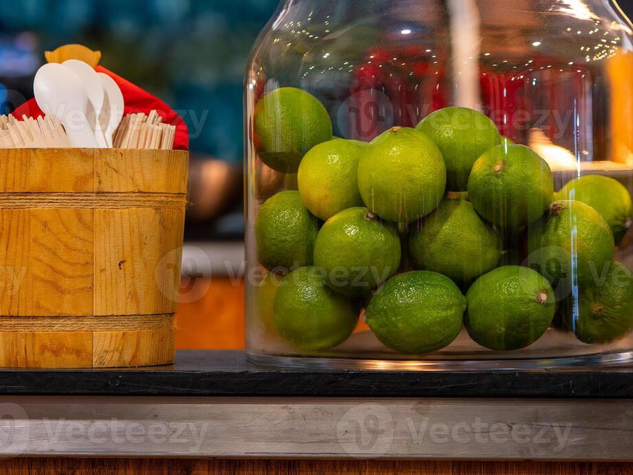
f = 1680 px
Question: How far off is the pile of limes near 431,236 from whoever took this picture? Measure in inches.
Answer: I'd estimate 39.9 inches.

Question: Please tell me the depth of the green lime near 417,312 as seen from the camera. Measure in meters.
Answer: Its depth is about 0.997 meters.

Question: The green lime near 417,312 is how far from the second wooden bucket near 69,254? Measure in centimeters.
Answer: Approximately 21.7 centimeters.

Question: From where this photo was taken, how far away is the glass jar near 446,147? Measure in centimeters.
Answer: 103.3 centimeters.

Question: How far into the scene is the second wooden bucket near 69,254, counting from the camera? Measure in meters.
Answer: The second wooden bucket near 69,254 sits about 1.040 meters away.

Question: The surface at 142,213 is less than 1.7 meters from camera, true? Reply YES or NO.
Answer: YES.

